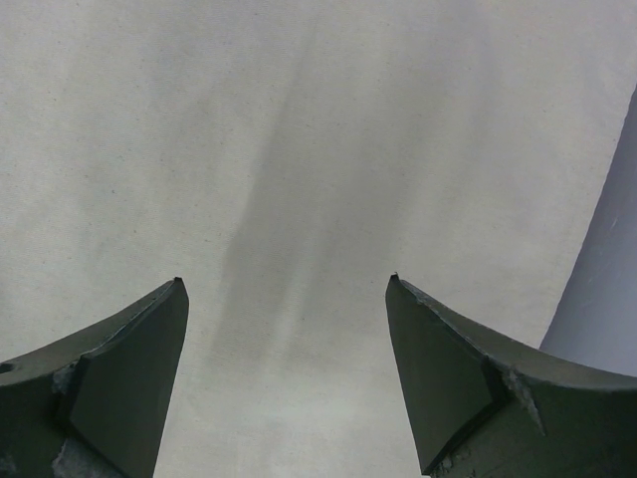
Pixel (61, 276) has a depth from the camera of 171 millimeters.
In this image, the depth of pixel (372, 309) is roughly 213 millimeters.
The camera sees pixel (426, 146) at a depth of 205 millimeters.
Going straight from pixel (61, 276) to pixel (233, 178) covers 82 millimeters.
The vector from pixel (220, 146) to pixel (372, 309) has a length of 105 millimeters.
